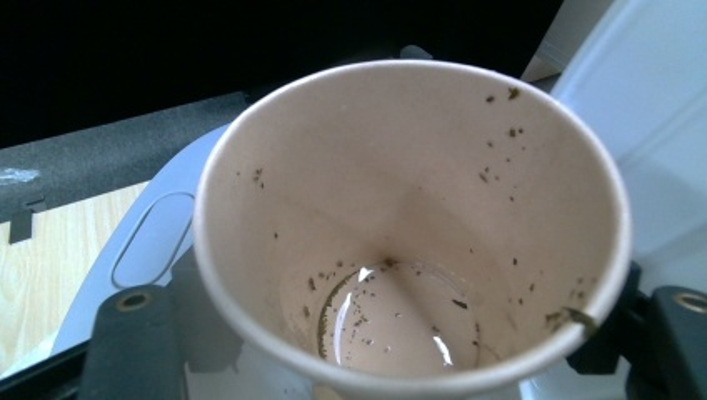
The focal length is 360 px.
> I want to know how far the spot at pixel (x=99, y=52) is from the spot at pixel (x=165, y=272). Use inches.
51.9
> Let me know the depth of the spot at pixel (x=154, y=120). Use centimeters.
155.7
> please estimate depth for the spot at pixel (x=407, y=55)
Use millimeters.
1601
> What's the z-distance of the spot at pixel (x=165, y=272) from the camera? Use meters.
0.119
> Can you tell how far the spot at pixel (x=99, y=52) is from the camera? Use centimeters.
111.0
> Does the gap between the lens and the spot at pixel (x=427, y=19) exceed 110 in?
nope
